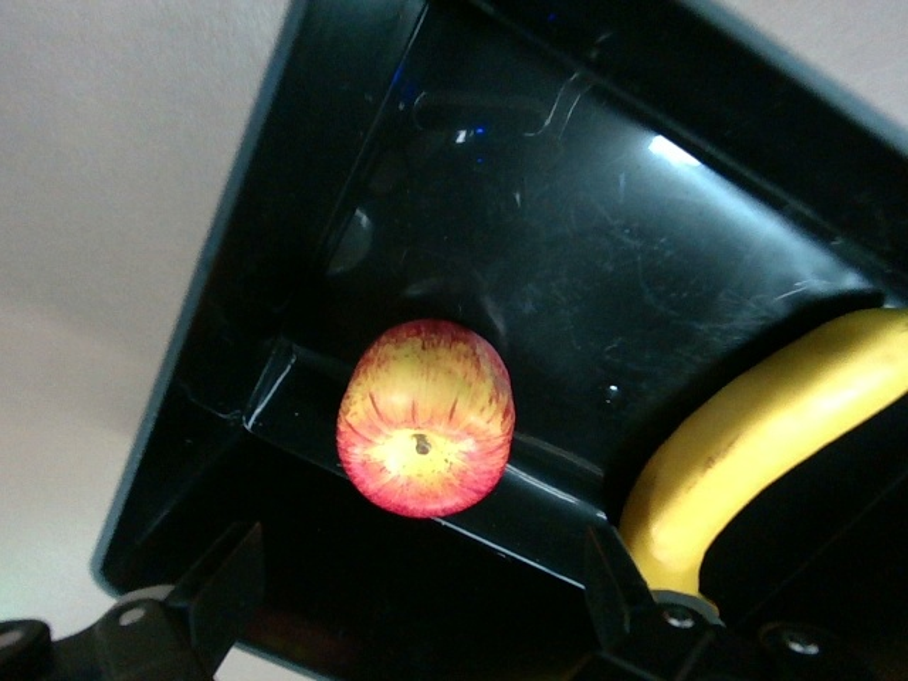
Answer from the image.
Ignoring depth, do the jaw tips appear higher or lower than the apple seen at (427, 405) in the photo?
Lower
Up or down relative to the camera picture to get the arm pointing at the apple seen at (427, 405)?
up
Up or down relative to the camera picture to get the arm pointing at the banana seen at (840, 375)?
up
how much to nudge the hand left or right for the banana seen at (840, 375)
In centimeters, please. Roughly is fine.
right by 16
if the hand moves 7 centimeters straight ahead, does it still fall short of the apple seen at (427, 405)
No
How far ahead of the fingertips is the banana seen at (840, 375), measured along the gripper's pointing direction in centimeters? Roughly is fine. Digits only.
5
